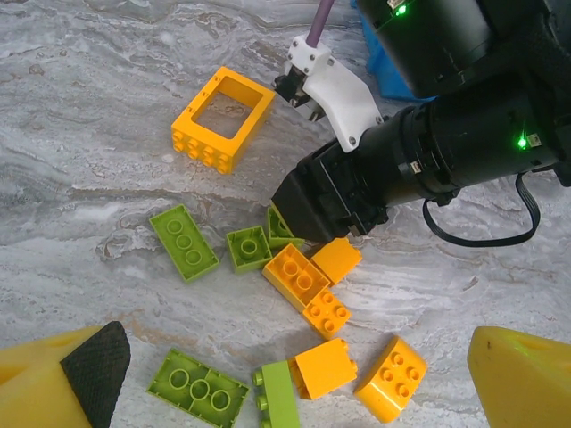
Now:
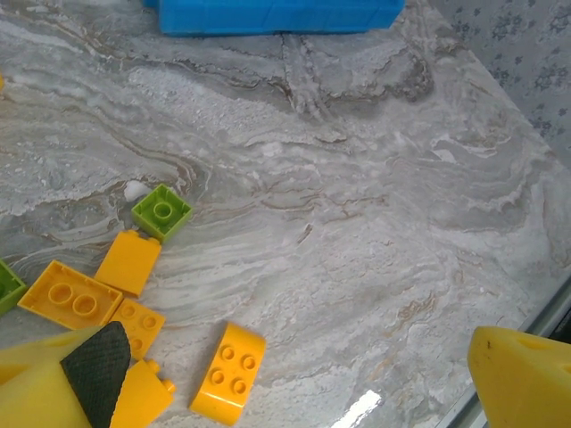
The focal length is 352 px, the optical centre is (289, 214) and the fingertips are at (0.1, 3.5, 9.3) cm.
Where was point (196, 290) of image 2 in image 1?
[374, 301]
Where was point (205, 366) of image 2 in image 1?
[373, 364]
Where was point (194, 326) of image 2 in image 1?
[368, 329]
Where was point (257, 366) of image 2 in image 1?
[419, 380]
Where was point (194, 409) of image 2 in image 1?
[358, 396]
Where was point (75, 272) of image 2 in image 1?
[302, 256]
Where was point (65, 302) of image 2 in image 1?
[292, 276]
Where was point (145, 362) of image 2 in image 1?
[341, 340]
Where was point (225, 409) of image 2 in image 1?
[385, 406]
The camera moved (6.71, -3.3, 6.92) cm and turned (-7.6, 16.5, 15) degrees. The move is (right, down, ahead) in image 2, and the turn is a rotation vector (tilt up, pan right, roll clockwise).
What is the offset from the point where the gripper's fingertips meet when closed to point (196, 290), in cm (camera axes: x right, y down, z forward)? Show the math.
Same point in image 1: (374, 301)
Lens distortion: small
With the camera's turn undone = (374, 301) rotated by (7.6, -16.5, -15) degrees = (284, 240)
Disparity in x = 284 - 196 = 88 px
Pixels from centre = 284 - 289 = -5 px
Depth = (focal length * move right - pixels from centre * move ahead) / disparity = (352 * 6.71 - (-5) * 6.92) / 88 = (2361.92 - (-34.6)) / 88 = 2396.52 / 88 = 27.2 cm
Right of the camera = (x - centre x) * depth / focal length = (196 - 289) * 27.2 / 352 = -7.2 cm
Down from the camera = (y - centre y) * depth / focal length = (290 - 214) * 27.2 / 352 = 5.9 cm
From the fingertips = (right, down, depth) - fingertips = (-7.2, 5.9, 27.2) - (0.1, 3.5, 9.3) = (-7.3, 2.4, 17.9) cm
Would the fingertips close on that exact spot? no
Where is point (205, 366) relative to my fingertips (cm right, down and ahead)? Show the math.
Same point in image 1: (373, 364)
Lens distortion: small
With the camera's turn undone = (373, 364) rotated by (7.6, -16.5, -15) degrees = (297, 296)
Disparity in x = 297 - 205 = 92 px
Pixels from centre = 297 - 289 = 8 px
Depth = (focal length * move right - pixels from centre * move ahead) / disparity = (352 * 6.71 - 8 * 6.92) / 92 = (2361.92 - 55.36) / 92 = 2306.56 / 92 = 25.1 cm
Right of the camera = (x - centre x) * depth / focal length = (205 - 289) * 25.1 / 352 = -6.0 cm
Down from the camera = (y - centre y) * depth / focal length = (366 - 214) * 25.1 / 352 = 10.8 cm
From the fingertips = (right, down, depth) - fingertips = (-6.0, 10.8, 25.1) - (0.1, 3.5, 9.3) = (-6.1, 7.3, 15.8) cm
Would the fingertips close on that exact spot? no
